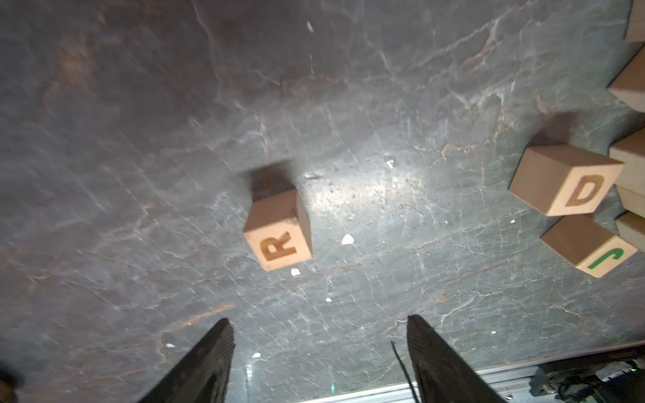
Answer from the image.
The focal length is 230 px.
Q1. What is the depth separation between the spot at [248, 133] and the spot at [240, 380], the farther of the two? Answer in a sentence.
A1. The spot at [240, 380] sits deeper in the scene than the spot at [248, 133], by 0.126 m.

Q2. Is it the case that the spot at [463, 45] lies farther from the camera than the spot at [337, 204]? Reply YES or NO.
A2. NO.

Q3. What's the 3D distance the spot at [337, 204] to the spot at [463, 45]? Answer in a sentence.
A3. A straight line from the spot at [337, 204] to the spot at [463, 45] would be 0.102 m long.

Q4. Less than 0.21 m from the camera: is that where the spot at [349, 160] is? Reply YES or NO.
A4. YES.

